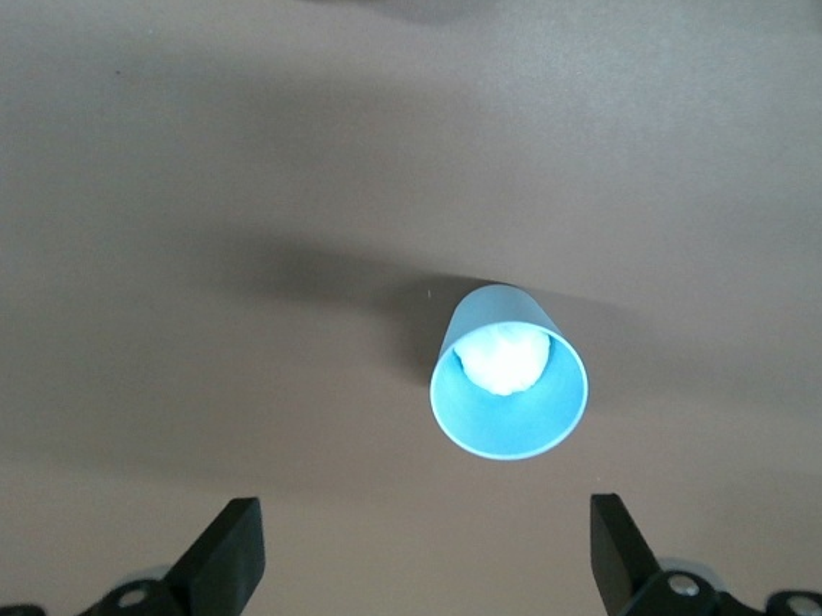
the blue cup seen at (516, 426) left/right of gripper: right
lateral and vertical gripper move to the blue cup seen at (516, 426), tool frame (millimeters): right 40, down 25
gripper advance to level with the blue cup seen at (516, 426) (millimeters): 138
